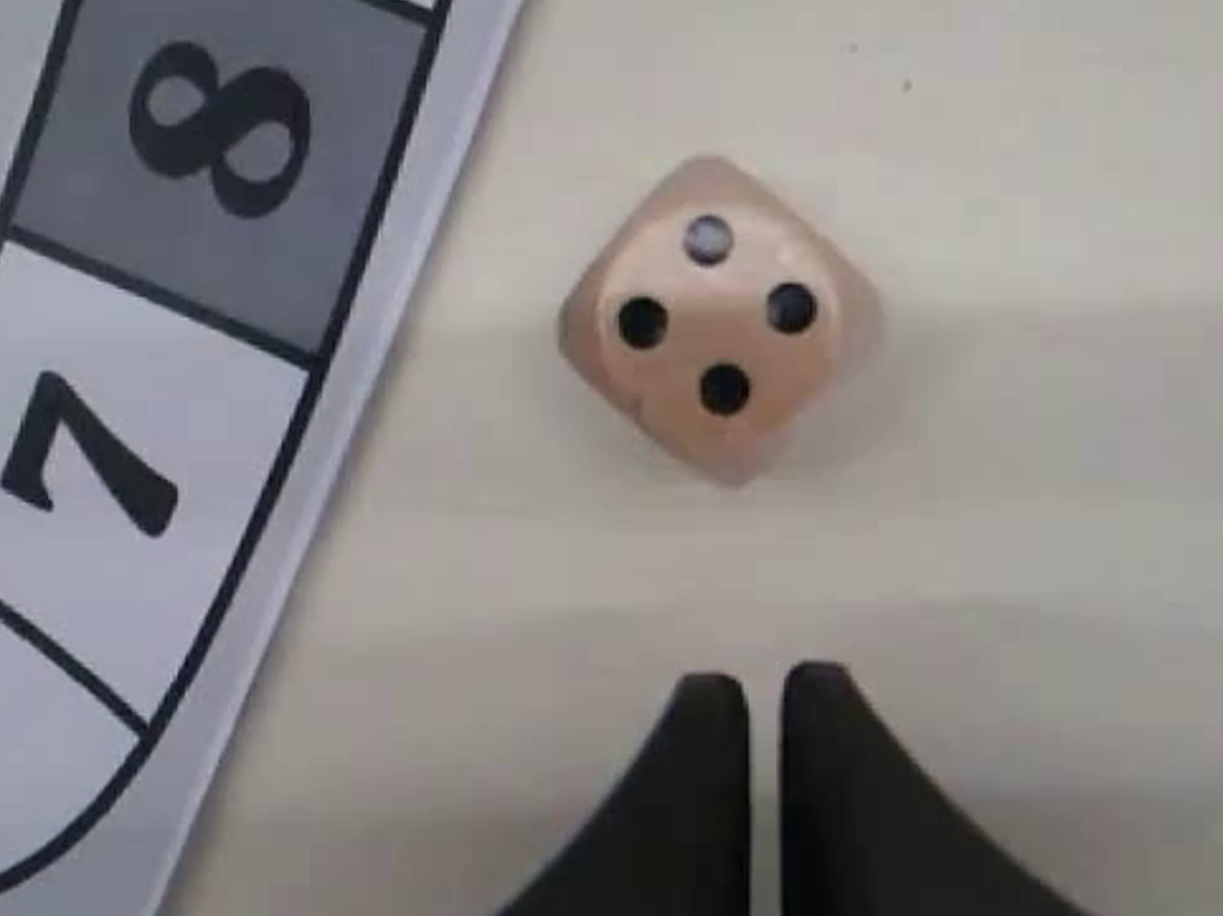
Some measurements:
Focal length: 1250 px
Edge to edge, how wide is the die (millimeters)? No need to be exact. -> The die: about 28 millimeters.
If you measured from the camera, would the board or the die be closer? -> It's the die.
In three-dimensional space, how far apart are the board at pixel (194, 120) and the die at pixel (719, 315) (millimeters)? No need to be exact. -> Straight line: 79 millimeters.
